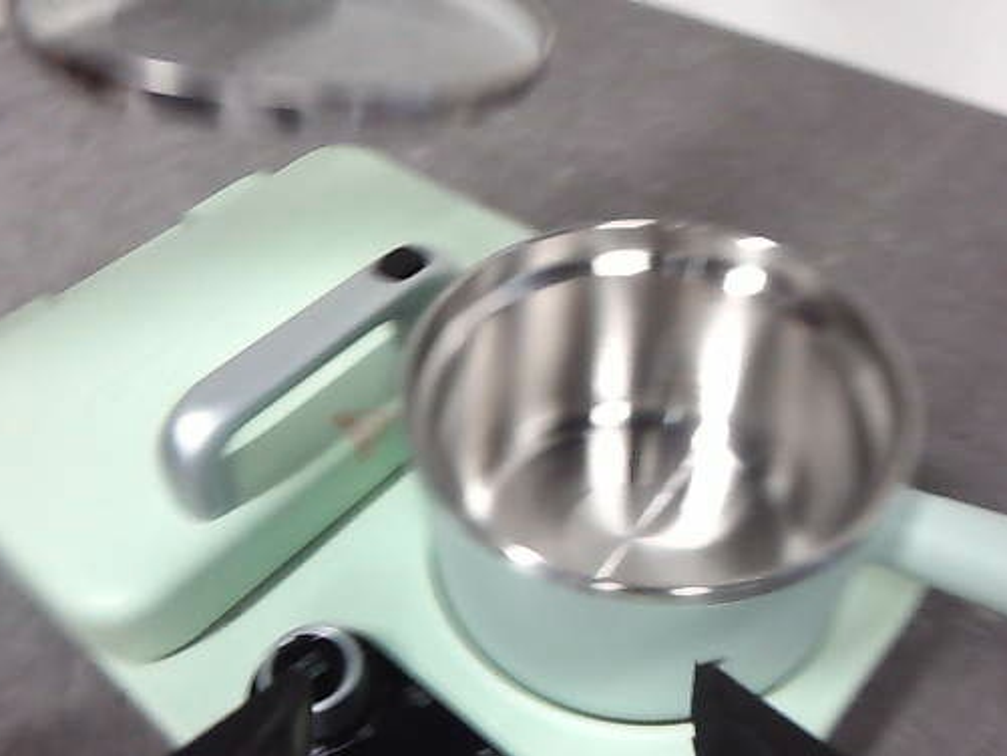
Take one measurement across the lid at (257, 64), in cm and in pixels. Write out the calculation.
True size ~ 17.9 cm
Endpoints: (57, 64), (543, 64)
Apparent size = 543 - 57 = 486 px
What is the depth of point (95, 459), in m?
0.342
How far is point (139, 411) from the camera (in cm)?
35.6
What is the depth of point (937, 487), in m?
0.429
